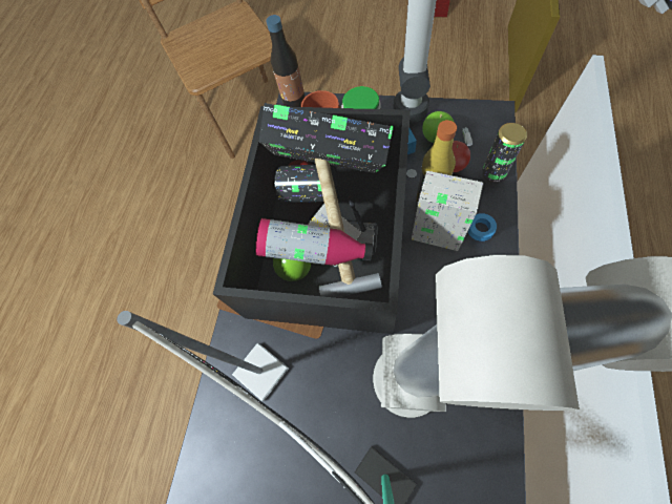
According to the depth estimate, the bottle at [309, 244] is 63.0 cm from the camera.
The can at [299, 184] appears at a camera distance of 74.5 cm.
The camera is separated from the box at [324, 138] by 61.8 cm.
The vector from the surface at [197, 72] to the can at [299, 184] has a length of 119.6 cm.
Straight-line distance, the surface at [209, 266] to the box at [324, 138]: 131.3 cm.
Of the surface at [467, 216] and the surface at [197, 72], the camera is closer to the surface at [467, 216].
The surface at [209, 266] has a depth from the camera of 177.5 cm.
